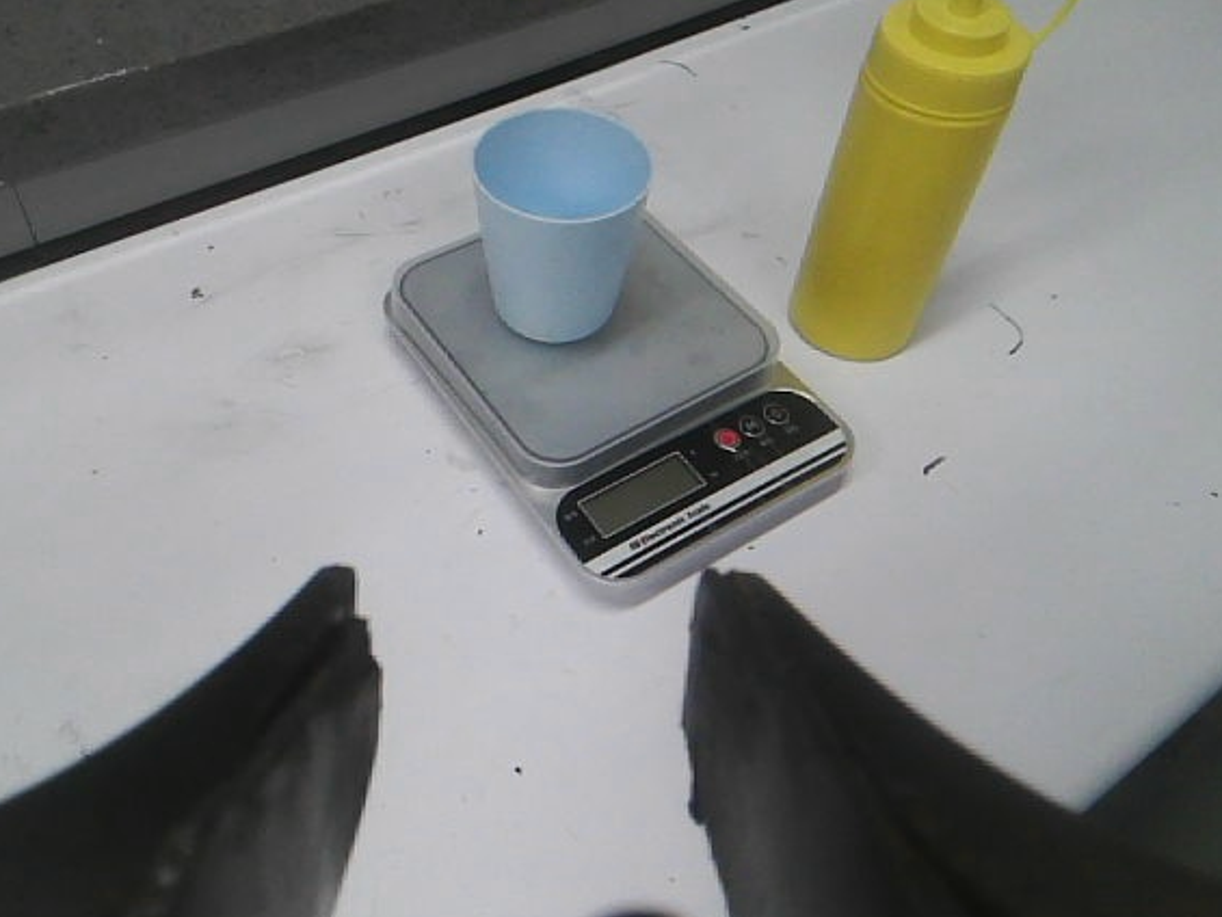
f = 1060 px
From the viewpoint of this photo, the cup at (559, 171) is 46.4 cm away.
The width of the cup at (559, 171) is 6.3 cm.
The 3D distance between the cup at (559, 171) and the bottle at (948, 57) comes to 16.2 cm.
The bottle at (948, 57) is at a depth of 41.5 cm.
